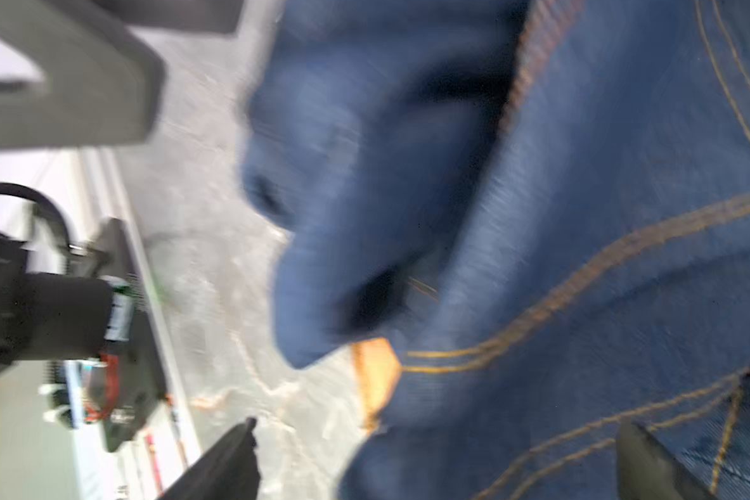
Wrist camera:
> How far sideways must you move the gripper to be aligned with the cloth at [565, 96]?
3.0 centimeters to the right
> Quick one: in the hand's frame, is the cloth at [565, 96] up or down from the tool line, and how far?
6.6 centimeters up
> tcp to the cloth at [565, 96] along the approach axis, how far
approximately 2.9 centimeters
